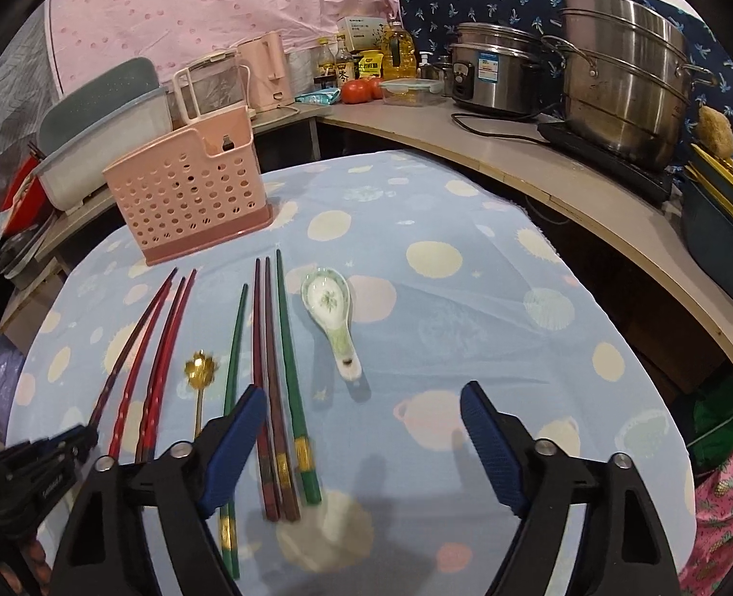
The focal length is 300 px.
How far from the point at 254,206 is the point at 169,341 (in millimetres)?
183

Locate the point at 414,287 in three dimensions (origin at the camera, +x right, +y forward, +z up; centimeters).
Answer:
(4.0, 24.5, 0.8)

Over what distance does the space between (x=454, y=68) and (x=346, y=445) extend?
81.9cm

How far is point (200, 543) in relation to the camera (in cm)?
3.7

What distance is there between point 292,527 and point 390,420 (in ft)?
0.287

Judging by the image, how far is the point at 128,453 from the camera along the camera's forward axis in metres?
0.149

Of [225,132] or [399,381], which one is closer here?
[399,381]

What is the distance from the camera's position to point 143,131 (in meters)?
0.473

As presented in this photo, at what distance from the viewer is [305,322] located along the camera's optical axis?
0.229 meters

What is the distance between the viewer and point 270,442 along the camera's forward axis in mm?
162

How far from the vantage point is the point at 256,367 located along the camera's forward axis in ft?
0.649

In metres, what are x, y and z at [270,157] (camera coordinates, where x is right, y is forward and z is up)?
(-0.278, 0.774, 0.413)

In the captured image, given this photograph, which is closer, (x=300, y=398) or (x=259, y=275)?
(x=300, y=398)

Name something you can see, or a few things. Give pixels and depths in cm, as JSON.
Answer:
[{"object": "china spoon", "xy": [331, 310], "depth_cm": 23.2}, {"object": "gold spoon", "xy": [200, 372], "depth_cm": 19.2}]

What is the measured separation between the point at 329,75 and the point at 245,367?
3.570 feet

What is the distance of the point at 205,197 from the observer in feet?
0.948

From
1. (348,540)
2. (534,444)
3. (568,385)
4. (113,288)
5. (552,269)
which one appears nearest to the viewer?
(534,444)

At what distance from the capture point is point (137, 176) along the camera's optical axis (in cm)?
23.9
